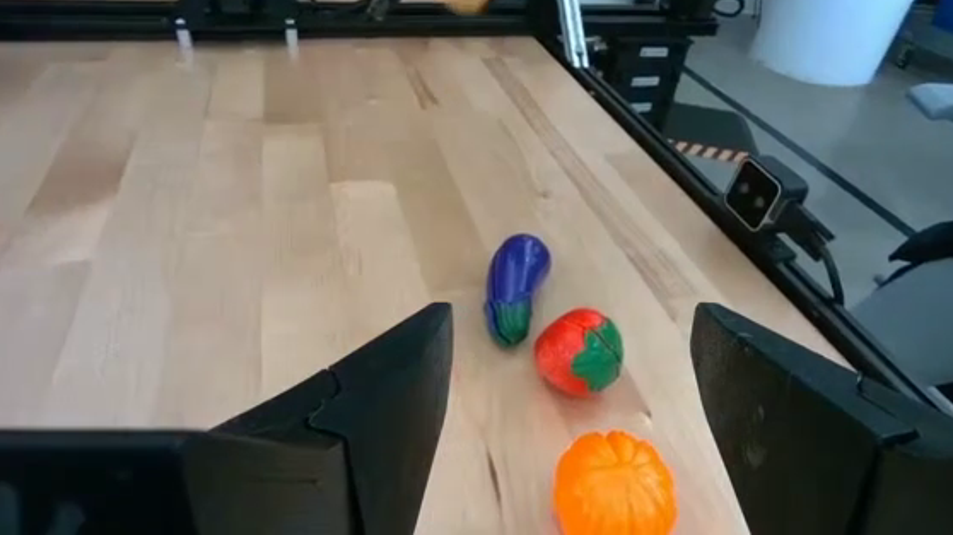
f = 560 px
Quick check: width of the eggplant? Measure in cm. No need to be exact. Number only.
3
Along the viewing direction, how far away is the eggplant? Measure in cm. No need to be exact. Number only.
33
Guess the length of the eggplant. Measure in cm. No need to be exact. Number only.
7
